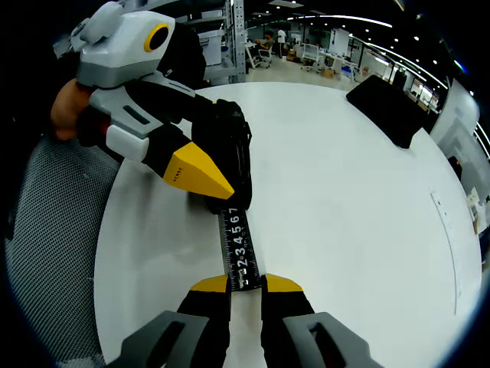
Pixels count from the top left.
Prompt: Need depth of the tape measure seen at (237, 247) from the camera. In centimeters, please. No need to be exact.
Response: The camera is 13 cm from the tape measure seen at (237, 247).

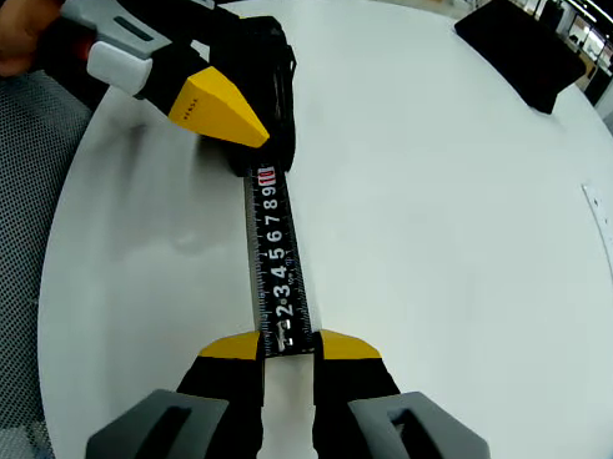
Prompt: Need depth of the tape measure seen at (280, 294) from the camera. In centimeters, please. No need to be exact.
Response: The camera is 11 cm from the tape measure seen at (280, 294).

